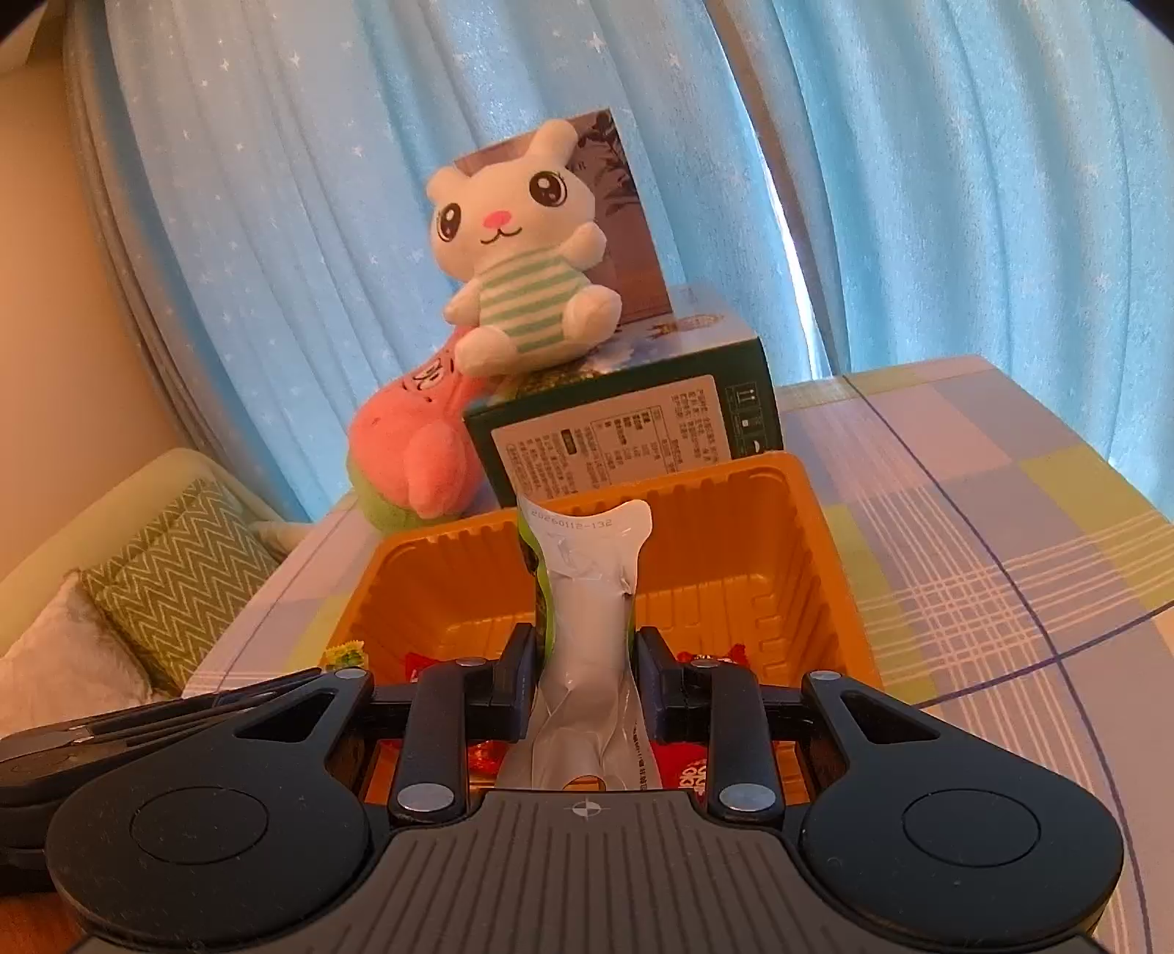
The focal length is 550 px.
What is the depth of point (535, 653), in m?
0.121
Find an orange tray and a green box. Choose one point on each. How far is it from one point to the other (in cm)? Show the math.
Orange tray: at (739, 561), depth ≈ 31.1 cm
Green box: at (674, 392), depth ≈ 33.4 cm
Difference in the image plane ≈ 10.9 cm
Depth difference = 33.4 − 31.1 = 2.3 cm
Straight-line distance = √(difference in the image plane² + depth difference²) = √(10.9² + 2.3²) = 11.1 cm
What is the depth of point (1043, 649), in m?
0.199
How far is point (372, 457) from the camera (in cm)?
45.7
